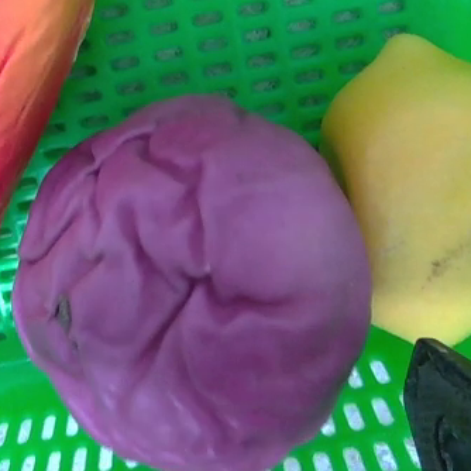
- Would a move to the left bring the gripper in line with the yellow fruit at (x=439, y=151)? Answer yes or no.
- No
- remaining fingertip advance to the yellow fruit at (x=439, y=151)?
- 3.2 centimetres ahead.
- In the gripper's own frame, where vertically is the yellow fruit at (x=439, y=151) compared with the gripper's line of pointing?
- The yellow fruit at (x=439, y=151) is 2.8 centimetres up.
